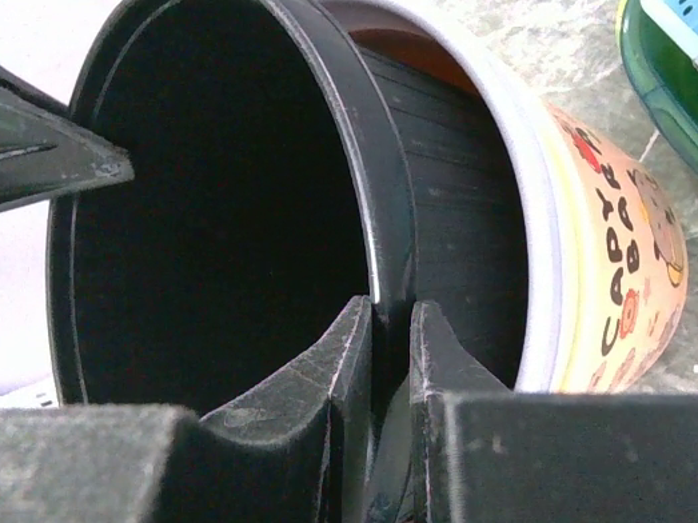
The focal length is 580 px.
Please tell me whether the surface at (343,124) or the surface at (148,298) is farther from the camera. The surface at (148,298) is further.
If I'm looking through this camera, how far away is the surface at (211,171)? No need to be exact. 31 centimetres.
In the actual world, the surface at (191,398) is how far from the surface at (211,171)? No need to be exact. Somewhere around 12 centimetres.
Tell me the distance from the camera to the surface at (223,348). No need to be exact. It's about 32 centimetres away.
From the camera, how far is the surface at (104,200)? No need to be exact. Maybe 31 centimetres.
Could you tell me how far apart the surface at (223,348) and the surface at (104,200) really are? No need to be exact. Just about 10 centimetres.
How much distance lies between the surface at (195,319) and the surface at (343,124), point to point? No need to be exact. Just about 20 centimetres.
